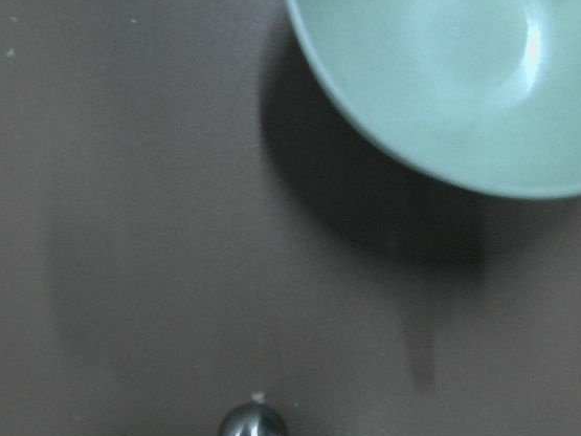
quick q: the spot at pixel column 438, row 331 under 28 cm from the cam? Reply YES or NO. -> YES
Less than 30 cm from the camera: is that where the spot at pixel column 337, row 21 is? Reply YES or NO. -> YES
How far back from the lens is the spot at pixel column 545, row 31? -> Relative to the camera, the spot at pixel column 545, row 31 sits at a depth of 17.8 cm.
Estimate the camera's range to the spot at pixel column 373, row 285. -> Judging by eye, the spot at pixel column 373, row 285 is 18.0 cm from the camera.
